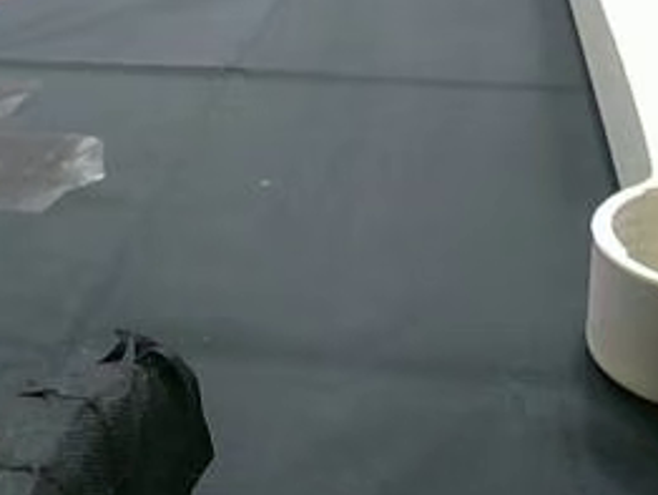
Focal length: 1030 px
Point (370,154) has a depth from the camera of 0.364 m.
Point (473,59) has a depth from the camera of 0.441 m.
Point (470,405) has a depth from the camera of 0.239 m.
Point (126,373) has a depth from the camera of 0.091 m.
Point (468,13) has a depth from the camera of 0.495 m.
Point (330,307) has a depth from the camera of 0.281 m.
